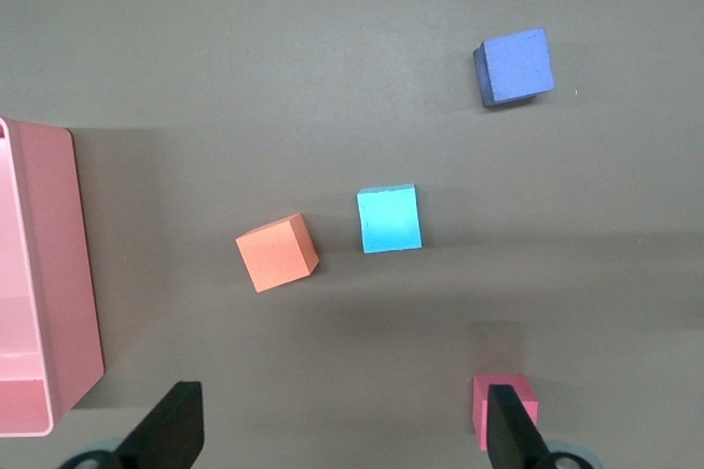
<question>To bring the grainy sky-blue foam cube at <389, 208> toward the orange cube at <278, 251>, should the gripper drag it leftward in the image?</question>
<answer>yes</answer>
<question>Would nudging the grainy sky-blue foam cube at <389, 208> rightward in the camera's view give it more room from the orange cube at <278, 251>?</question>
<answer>yes</answer>
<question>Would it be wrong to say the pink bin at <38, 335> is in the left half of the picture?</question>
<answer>no</answer>
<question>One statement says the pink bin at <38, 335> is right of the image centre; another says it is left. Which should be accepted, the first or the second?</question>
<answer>the second</answer>
